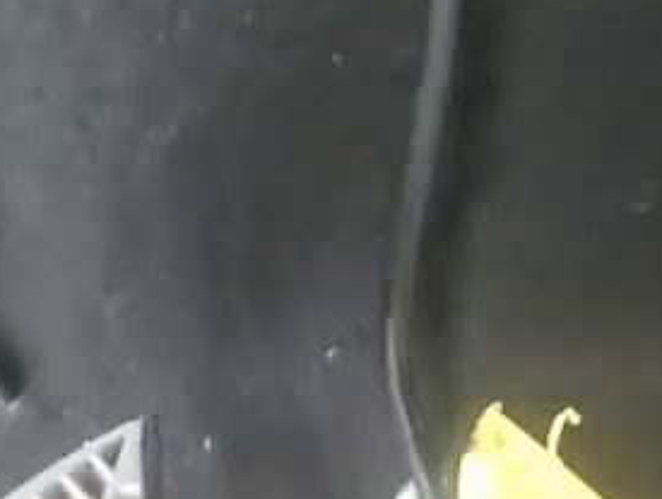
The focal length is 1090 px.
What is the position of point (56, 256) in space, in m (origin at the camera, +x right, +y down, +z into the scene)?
(-0.033, 0.001, 0.131)

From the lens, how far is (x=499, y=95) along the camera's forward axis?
128 millimetres

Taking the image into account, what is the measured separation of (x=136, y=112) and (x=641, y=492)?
0.084 m

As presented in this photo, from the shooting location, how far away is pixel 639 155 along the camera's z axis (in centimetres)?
13.2

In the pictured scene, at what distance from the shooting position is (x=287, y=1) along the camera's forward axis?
12.3cm

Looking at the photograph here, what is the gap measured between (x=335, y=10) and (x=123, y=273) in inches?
1.58

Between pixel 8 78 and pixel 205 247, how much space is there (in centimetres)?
3.0

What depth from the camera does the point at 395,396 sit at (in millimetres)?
141

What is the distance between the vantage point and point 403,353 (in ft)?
0.456

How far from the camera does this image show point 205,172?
0.423 ft

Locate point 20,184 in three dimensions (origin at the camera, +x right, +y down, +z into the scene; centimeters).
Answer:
(-3.7, -0.8, 12.8)

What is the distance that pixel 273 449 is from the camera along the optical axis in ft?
0.469

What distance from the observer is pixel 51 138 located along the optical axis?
126 mm

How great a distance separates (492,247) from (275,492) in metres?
0.044
